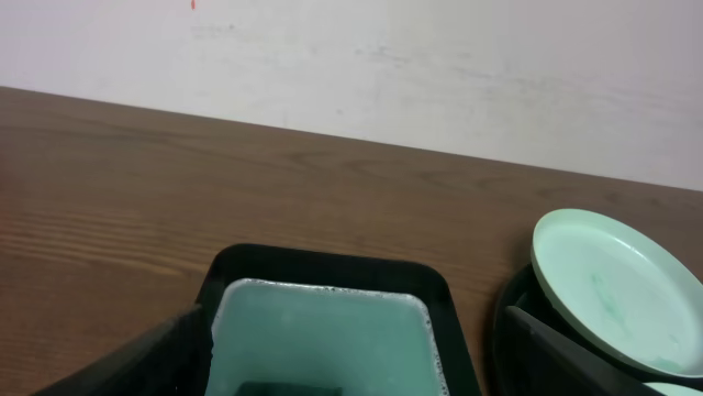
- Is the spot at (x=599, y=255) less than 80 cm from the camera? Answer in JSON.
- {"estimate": true}
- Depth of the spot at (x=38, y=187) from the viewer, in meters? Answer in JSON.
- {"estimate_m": 0.361}
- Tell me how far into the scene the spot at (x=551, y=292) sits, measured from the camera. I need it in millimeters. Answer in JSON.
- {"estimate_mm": 319}
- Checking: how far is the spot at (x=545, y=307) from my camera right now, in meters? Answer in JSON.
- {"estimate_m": 0.338}
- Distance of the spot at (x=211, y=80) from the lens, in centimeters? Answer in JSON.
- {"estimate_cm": 55.4}
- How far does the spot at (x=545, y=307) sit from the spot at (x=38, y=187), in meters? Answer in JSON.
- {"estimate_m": 0.519}
